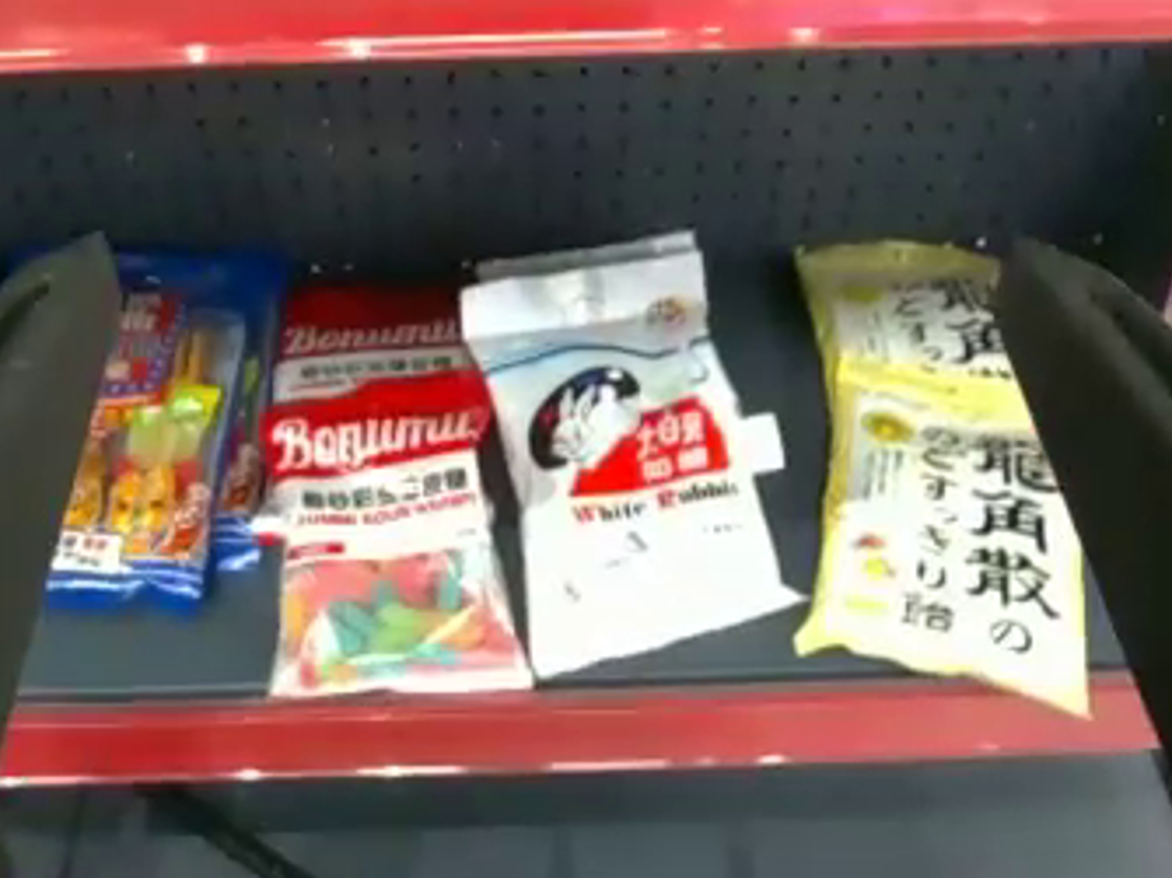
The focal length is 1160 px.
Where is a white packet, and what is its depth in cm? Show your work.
Location: (627, 439)
Edge pixels: (593, 268), (671, 641)
Size in pixels = sqrt((671 - 593)^2 + (641 - 268)^2) = 381 px
True size ≈ 20.6 cm
Depth = focal length * true size / size in pixels = 1160 * 20.6 / 381 = 62.7 cm
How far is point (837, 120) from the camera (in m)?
0.67
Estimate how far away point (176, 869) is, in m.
0.87
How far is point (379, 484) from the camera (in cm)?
59.6
